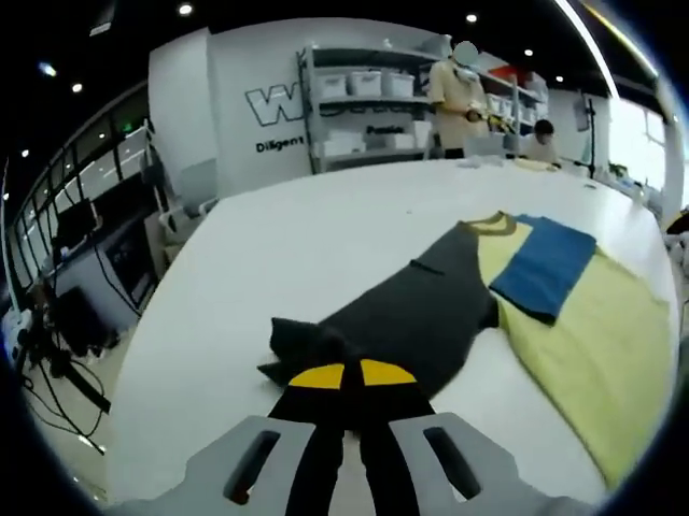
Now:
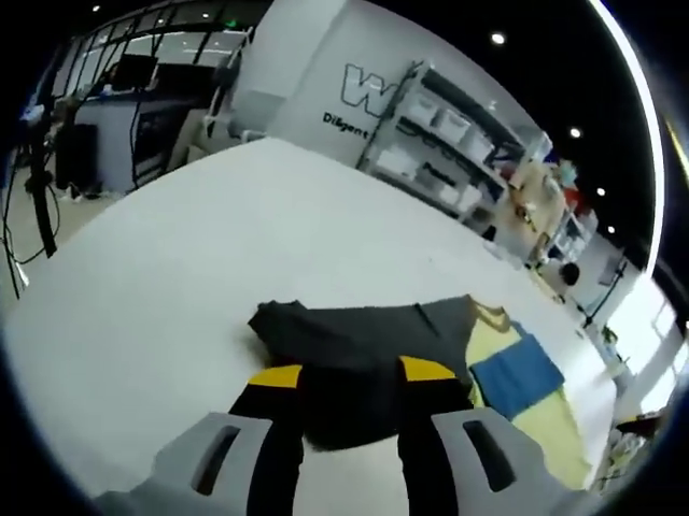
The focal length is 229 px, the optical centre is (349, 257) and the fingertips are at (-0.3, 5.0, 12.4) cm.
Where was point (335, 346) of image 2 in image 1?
[344, 342]
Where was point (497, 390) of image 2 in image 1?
[530, 291]
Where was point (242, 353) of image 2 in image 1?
[271, 390]
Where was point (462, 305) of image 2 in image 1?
[457, 234]
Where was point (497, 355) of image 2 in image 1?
[515, 257]
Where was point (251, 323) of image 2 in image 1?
[261, 368]
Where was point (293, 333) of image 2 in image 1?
[308, 350]
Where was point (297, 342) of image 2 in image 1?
[313, 356]
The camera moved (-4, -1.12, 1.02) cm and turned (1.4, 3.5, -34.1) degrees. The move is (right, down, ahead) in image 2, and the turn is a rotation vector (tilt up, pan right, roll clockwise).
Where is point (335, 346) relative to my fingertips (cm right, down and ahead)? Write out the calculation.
Same point in image 1: (344, 342)
Lens distortion: small
Corrected for the turn = (344, 342) rotated by (-1.4, -3.5, 34.1) degrees = (281, 327)
Disparity in x = 281 - 335 = -54 px
Pixels from centre = 281 - 349 = -68 px
Depth = (focal length * move right - pixels from centre * move ahead) / disparity = (229 * (-4) - (-68) * 1.02) / (-54) = (-916 - (-69.36)) / (-54) = -846.64 / (-54) = 15.7 cm
Right of the camera: about -1.0 cm
Down from the camera: about 6.5 cm
Offset = (right, down, depth) - fingertips = (-1.0, 6.5, 15.7) - (-0.3, 5.0, 12.4) = (-0.7, 1.5, 3.3) cm
Between the fingers? no
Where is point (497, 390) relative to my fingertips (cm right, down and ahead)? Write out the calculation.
Same point in image 1: (530, 291)
Lens distortion: too large to triangulate
Estimated depth: about 18.6 cm
Right of the camera: about 16.8 cm
Down from the camera: about 15.1 cm
Offset = (right, down, depth) - fingertips = (16.8, 15.1, 18.6) - (-0.3, 5.0, 12.4) = (17.1, 10.1, 6.2) cm
Between the fingers? no
